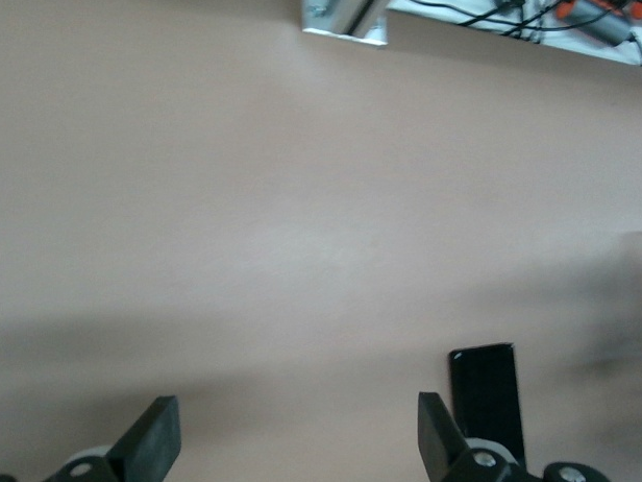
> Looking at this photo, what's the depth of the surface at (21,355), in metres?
~0.278 metres
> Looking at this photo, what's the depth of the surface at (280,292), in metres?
~0.340 metres
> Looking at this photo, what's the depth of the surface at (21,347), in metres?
~0.279 metres
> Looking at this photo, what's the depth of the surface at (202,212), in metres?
~0.327 metres
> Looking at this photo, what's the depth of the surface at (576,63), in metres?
~0.481 metres
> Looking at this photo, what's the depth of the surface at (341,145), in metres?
~0.372 metres
